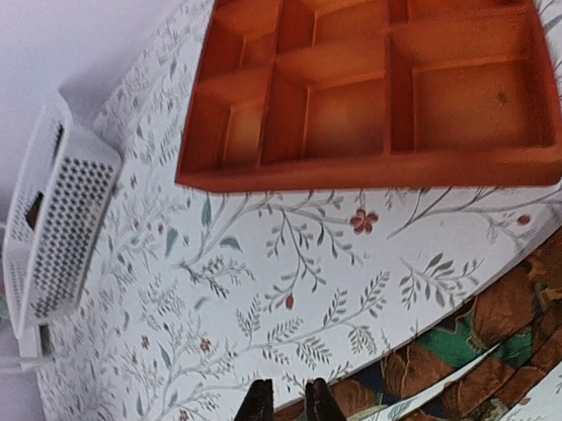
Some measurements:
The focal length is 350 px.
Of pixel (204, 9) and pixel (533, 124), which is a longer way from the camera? pixel (204, 9)
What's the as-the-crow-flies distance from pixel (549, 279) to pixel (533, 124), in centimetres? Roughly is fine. 9
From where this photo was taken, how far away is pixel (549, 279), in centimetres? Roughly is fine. 14
